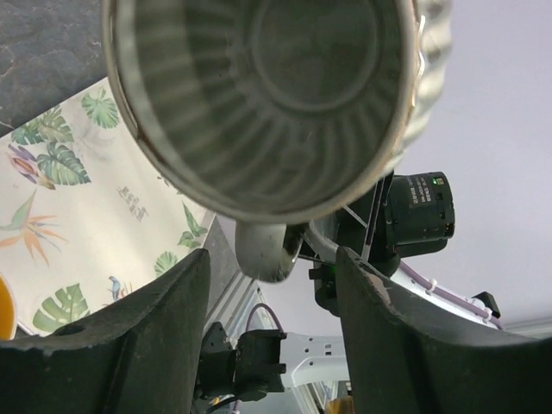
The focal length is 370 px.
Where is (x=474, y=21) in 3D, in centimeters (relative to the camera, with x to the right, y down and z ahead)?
(32.4, -30.1, 60.2)

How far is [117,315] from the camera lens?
3.22 inches

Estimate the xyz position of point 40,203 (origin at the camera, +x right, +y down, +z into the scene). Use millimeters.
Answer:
(-256, -3, 402)

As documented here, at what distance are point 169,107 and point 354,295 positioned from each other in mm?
84

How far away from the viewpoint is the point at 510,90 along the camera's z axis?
2.047ft

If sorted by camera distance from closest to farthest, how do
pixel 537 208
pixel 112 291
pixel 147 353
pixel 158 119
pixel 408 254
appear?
pixel 147 353, pixel 158 119, pixel 408 254, pixel 112 291, pixel 537 208

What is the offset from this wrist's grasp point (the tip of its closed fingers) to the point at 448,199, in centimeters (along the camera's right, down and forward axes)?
(13.3, -2.5, 13.5)

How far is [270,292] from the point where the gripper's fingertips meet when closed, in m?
0.754

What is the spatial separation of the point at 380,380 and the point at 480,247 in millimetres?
740

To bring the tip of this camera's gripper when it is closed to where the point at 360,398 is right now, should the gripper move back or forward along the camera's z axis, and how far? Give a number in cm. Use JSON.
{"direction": "back", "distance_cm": 4.8}

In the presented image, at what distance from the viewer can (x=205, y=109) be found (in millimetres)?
138

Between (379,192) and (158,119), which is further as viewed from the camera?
(379,192)

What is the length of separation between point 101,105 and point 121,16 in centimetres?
48.9

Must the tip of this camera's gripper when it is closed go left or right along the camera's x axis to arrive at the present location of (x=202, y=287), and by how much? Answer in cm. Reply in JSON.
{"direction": "left", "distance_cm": 2.3}

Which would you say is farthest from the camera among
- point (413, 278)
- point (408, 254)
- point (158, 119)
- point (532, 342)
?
point (413, 278)

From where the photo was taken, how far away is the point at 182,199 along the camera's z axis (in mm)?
668

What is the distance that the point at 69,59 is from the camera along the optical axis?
0.511 m

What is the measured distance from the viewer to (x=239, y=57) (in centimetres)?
15.0

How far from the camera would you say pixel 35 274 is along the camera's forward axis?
1.232 feet

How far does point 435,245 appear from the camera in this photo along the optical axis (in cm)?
31.1

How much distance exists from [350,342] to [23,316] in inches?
14.37

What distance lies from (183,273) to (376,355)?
5.8 cm

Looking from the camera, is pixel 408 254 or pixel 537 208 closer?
pixel 408 254

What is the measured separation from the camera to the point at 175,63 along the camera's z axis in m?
0.130

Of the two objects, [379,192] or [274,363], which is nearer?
[379,192]

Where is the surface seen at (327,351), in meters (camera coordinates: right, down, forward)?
(0.069, 0.196, 0.503)

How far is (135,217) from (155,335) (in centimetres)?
49.1
